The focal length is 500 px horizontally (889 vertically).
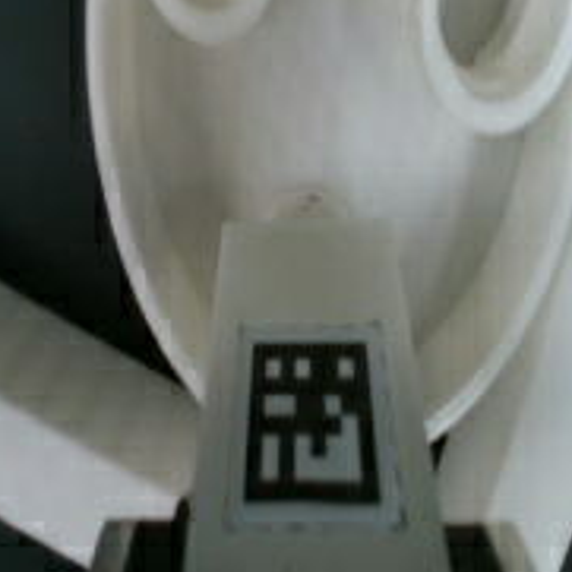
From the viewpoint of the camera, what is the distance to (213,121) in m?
0.13

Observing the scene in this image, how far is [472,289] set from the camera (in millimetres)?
126

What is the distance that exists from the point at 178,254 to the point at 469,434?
82 millimetres

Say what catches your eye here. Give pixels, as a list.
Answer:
- leg (314,352)

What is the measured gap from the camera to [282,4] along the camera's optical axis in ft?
0.41

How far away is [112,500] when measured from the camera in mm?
129

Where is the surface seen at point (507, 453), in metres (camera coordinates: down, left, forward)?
(0.022, -0.052, 0.118)

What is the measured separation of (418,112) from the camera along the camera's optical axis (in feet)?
0.42

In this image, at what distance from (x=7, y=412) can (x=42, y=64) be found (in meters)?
0.05

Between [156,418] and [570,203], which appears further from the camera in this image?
[156,418]

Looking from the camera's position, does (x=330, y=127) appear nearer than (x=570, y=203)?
No

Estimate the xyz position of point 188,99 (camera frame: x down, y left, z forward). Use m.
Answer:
(-0.027, 0.025, 0.128)

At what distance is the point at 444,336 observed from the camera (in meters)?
0.13

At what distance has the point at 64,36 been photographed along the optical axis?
13.4 cm

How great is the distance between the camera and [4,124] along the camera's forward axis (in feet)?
0.46

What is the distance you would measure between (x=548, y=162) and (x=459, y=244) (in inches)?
0.94

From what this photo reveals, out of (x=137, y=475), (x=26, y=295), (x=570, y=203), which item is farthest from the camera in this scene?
(x=26, y=295)

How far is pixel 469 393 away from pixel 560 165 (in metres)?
0.03
